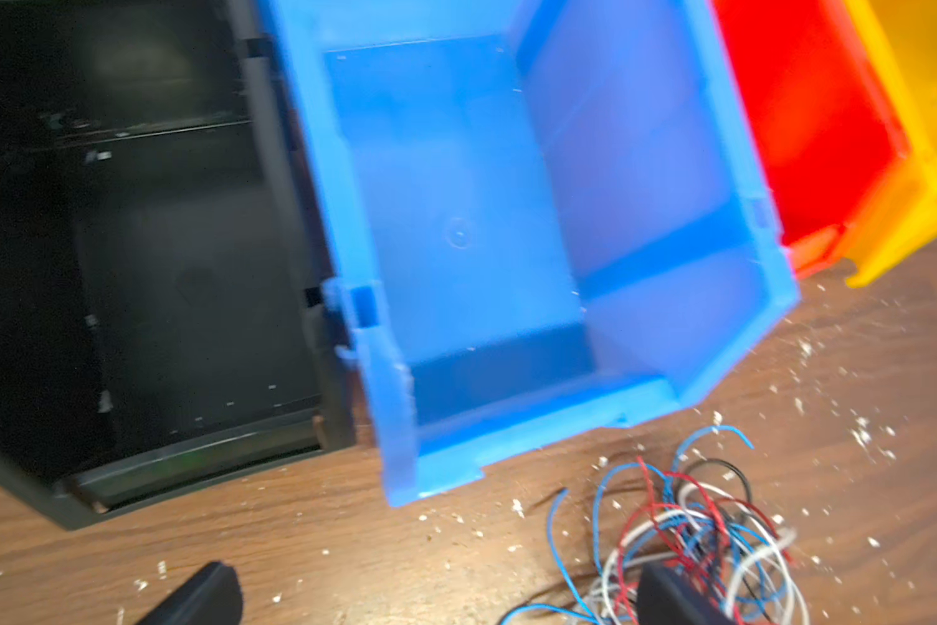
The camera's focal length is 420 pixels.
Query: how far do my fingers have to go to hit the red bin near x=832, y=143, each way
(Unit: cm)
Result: right: 22.3; up: 7.3; forward: 19.2
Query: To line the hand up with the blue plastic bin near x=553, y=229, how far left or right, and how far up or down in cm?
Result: right: 7.5; up: 2.7
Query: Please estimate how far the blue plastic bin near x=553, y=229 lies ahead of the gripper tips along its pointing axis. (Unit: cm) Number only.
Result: 19.3
